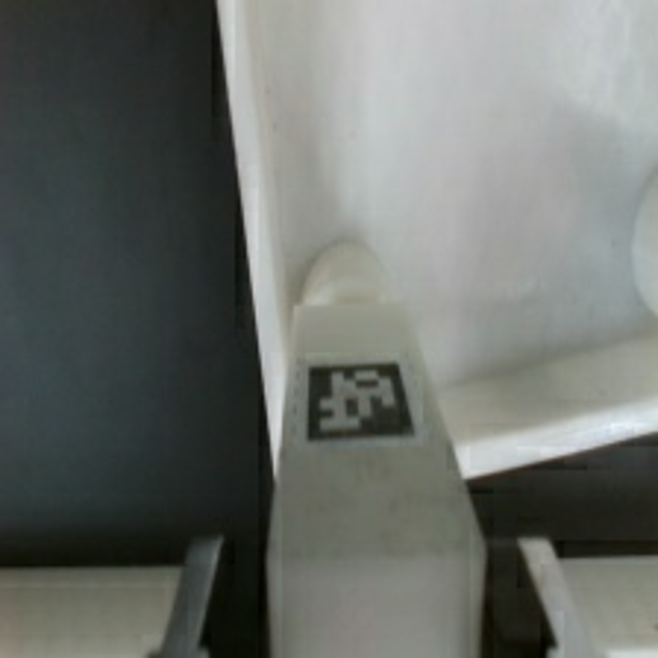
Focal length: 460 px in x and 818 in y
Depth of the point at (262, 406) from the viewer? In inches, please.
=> 6.7
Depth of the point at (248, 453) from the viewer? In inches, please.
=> 6.8
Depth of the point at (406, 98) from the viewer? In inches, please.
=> 5.9
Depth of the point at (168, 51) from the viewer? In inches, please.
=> 5.8
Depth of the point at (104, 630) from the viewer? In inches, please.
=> 6.5
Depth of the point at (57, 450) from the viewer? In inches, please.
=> 6.8
